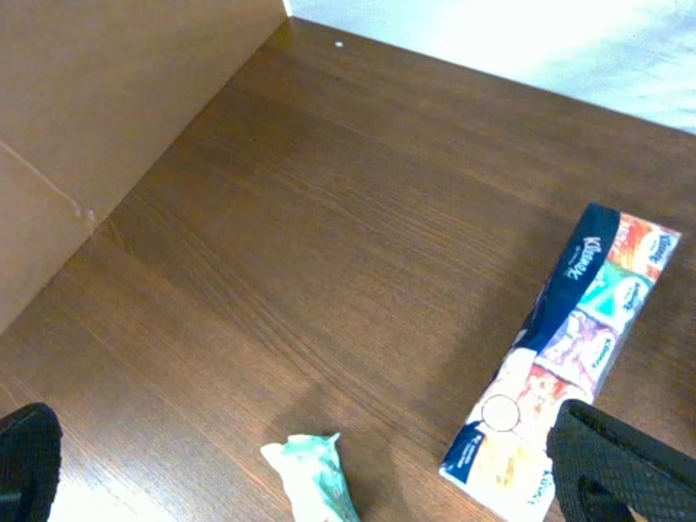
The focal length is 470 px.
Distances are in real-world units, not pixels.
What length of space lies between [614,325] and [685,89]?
0.860 ft

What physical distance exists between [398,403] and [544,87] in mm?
400

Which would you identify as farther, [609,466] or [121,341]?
[121,341]

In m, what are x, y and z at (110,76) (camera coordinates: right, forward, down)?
(-0.269, 0.517, -0.210)

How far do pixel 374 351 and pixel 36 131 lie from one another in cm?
41.8

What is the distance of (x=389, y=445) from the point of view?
0.415m

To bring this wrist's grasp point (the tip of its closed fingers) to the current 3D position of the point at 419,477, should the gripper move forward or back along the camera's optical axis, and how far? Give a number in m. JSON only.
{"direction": "forward", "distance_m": 0.305}

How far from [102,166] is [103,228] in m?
0.080

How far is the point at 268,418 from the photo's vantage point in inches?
17.46

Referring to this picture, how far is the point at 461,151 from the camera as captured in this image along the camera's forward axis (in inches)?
21.30

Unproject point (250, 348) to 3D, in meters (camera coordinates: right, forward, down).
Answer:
(-0.101, 0.478, 0.090)

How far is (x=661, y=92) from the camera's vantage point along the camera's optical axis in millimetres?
481

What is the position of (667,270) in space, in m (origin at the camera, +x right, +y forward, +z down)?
(0.291, 0.442, 0.009)

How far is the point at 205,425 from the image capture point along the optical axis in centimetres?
45.1

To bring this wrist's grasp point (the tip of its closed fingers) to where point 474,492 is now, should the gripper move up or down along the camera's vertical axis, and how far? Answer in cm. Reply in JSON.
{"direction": "down", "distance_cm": 13.3}

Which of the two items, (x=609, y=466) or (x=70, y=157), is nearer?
(x=609, y=466)

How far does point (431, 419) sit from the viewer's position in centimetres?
42.0

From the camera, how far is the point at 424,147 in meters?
0.552

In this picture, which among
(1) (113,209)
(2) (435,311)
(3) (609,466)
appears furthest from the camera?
(1) (113,209)

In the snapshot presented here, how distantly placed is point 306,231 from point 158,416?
0.248 meters

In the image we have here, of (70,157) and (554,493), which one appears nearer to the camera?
(554,493)

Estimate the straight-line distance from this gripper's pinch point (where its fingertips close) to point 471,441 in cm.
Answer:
29.6

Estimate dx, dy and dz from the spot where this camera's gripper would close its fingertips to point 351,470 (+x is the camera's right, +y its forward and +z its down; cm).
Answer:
(0.9, 31.6, 14.9)

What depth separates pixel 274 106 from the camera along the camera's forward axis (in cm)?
62.5

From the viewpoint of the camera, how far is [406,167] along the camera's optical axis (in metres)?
0.544

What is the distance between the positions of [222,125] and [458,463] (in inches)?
19.70

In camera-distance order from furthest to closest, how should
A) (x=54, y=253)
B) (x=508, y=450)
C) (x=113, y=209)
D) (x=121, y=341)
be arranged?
1. (x=113, y=209)
2. (x=54, y=253)
3. (x=121, y=341)
4. (x=508, y=450)
